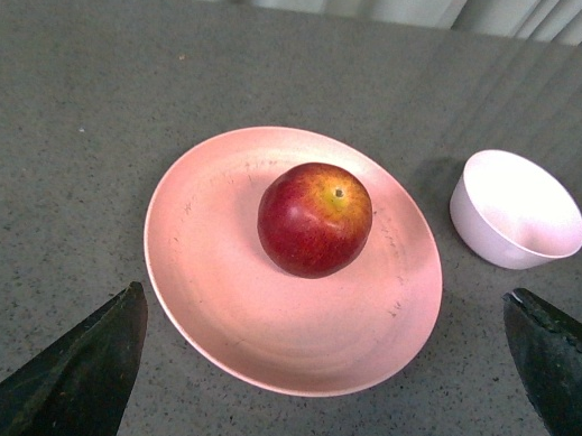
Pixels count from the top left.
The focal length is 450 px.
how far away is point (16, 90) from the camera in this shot roughly 37.5 centimeters
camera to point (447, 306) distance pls roughly 36.1 centimeters
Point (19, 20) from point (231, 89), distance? roughly 22.1 centimeters
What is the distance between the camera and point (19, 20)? roughly 43.3 centimeters
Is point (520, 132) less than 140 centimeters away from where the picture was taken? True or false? true
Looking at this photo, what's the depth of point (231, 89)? roughly 45.5 centimeters
